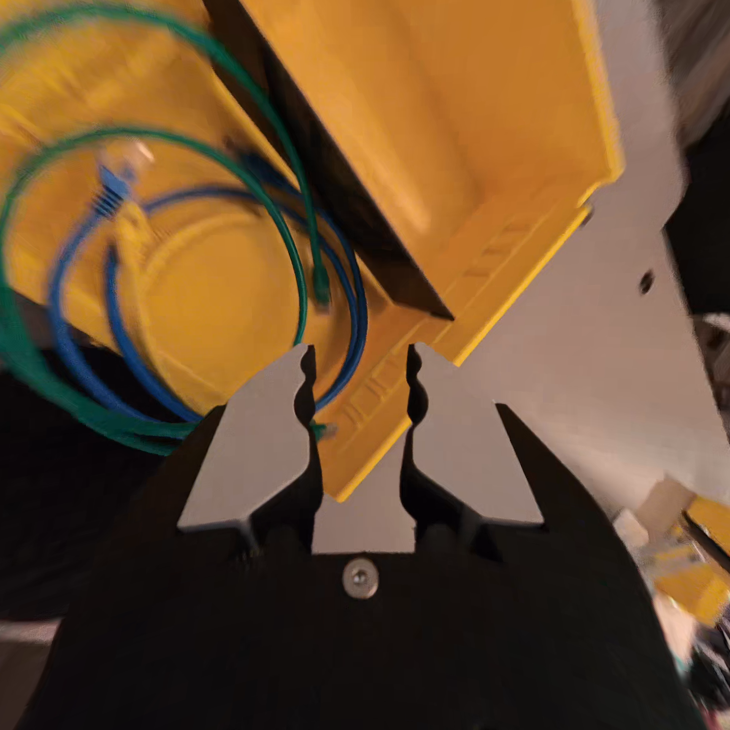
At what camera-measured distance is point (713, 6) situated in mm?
1333

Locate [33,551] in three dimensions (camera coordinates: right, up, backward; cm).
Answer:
(-20.8, -11.7, -19.2)

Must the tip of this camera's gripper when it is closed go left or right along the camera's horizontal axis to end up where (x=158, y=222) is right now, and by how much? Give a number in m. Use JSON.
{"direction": "left", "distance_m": 0.120}

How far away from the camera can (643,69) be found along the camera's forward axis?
32.3 cm

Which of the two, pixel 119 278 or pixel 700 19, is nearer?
pixel 119 278

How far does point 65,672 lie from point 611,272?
1.738 feet

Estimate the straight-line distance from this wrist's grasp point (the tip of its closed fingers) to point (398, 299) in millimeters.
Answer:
120

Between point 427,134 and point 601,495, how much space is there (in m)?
0.709

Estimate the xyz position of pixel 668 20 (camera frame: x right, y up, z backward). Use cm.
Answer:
(124.0, 140.5, -125.0)

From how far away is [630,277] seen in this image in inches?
18.22

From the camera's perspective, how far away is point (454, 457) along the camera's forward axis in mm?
76

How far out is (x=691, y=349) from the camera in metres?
0.613

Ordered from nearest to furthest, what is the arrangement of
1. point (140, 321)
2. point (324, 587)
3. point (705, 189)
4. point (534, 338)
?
point (324, 587) → point (140, 321) → point (534, 338) → point (705, 189)

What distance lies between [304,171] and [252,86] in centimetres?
5.3

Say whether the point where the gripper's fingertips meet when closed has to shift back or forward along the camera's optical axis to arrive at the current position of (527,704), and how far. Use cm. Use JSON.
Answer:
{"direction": "back", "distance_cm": 10.7}

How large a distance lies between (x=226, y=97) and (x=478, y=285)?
19.6cm

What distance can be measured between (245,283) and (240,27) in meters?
0.126

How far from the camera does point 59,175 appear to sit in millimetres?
148

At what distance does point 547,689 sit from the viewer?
40 millimetres

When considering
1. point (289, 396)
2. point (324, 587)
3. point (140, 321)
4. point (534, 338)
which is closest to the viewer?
point (324, 587)

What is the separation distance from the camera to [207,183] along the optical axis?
0.192 m

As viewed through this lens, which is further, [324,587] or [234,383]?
[234,383]

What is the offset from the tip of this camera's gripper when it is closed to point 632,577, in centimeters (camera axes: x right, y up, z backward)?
(4.9, -4.4, 9.1)

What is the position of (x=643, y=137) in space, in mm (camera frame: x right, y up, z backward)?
(320, 261, -352)

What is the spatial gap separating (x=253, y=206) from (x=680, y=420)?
93.2 cm

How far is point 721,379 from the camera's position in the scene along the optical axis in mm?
2433

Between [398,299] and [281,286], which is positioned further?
[398,299]
